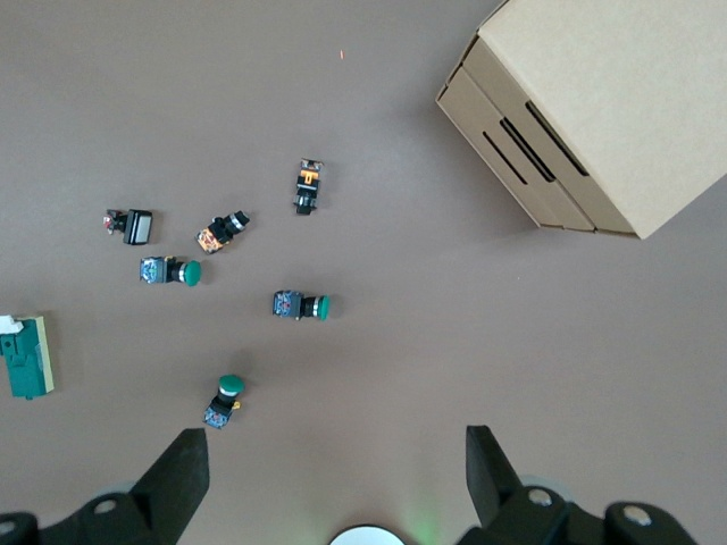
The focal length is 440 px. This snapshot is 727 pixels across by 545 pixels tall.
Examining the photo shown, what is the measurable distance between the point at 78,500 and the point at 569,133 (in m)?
0.89

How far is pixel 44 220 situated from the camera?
653 mm

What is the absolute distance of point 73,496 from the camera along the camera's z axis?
2.364 ft

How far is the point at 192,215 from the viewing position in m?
0.65

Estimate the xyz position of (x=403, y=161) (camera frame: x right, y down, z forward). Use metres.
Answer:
(0.054, -0.163, 0.638)

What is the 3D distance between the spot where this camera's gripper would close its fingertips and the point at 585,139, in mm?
354

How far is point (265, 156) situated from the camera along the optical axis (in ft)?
2.09

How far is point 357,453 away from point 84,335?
0.47 meters

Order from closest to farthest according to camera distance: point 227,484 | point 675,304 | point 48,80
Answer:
point 48,80 < point 675,304 < point 227,484

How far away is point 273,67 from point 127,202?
29.2 cm

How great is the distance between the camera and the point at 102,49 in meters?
0.62

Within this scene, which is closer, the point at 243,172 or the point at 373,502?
the point at 243,172

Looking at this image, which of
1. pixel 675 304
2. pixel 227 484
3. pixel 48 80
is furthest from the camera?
pixel 227 484

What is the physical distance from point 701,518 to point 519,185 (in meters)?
0.64

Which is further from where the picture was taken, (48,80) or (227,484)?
(227,484)

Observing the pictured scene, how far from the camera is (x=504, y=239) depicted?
65.4 cm

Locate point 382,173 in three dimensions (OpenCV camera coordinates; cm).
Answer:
(2.3, -14.7, 64.0)

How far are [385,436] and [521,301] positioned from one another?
0.992 ft

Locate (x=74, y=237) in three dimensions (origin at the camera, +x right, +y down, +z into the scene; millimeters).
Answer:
(-440, -55, 656)

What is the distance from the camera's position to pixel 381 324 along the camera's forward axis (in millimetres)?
674

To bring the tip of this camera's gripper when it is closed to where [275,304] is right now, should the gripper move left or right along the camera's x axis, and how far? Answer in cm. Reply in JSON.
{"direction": "left", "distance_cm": 12.3}

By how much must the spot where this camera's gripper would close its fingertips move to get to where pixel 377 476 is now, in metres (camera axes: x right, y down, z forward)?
(0.029, 0.269, 0.549)

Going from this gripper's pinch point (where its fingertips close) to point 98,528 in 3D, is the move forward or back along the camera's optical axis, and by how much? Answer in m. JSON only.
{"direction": "back", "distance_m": 0.068}

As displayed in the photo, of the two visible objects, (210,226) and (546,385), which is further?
(546,385)

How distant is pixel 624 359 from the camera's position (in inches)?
26.82

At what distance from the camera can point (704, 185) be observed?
1.295 ft

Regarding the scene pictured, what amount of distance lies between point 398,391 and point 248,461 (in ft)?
0.89
